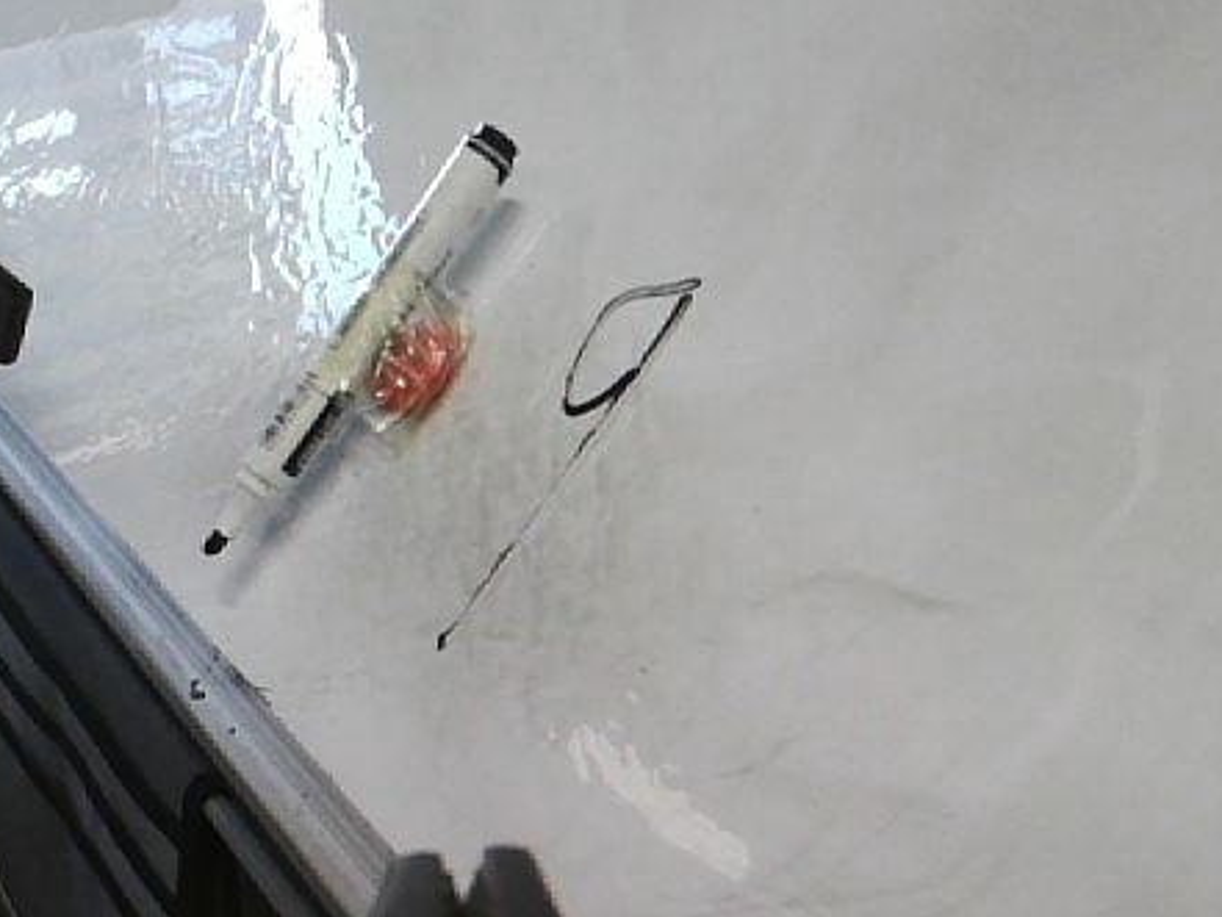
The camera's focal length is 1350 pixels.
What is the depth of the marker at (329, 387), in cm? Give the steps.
Physical span: about 14.1 cm
Opposite edges: (217, 553), (503, 134)
Span in the image = sqrt((503 - 217)^2 + (553 - 134)^2) = 507 px
Distance = focal length * physical span / span in the image = 1350 * 14.1 / 507 = 37.5 cm
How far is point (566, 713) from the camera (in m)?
0.300
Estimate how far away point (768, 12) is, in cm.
34.8
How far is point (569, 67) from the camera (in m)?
0.390
